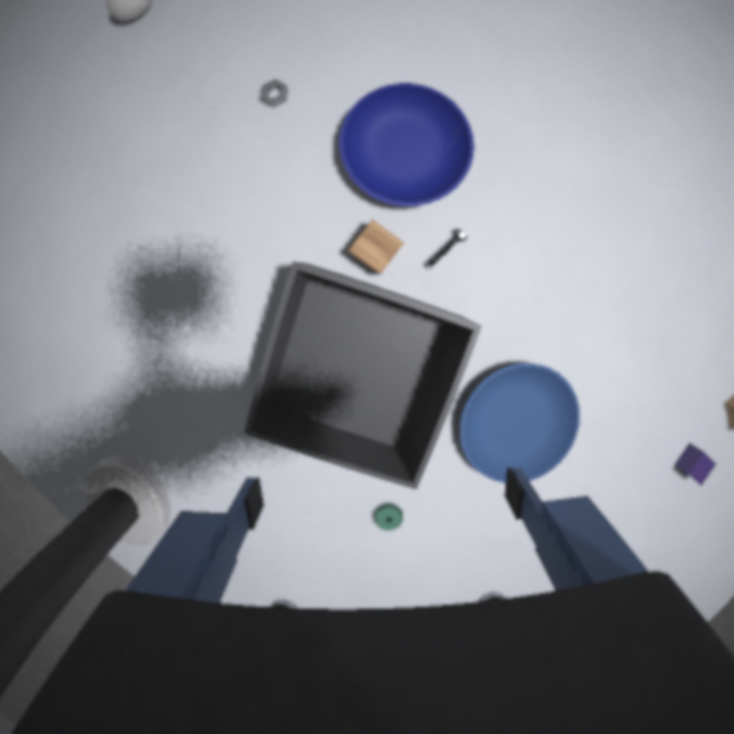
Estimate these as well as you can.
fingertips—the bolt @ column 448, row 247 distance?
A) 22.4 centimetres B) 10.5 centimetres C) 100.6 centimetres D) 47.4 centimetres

A

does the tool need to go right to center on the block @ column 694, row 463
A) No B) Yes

B

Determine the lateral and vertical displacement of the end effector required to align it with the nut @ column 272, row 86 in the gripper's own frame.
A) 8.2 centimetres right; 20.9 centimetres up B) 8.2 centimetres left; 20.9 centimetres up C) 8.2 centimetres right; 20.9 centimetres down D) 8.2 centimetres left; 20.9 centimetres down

B

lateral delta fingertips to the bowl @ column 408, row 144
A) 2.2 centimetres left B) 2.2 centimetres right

B

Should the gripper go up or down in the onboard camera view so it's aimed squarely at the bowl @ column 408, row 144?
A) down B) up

B

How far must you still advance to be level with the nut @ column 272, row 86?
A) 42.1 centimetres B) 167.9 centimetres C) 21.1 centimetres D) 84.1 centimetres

C

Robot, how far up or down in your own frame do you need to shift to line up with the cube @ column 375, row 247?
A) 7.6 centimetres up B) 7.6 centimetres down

A

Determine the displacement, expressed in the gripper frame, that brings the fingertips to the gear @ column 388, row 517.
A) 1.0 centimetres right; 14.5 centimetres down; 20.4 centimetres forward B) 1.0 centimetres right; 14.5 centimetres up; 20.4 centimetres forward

A

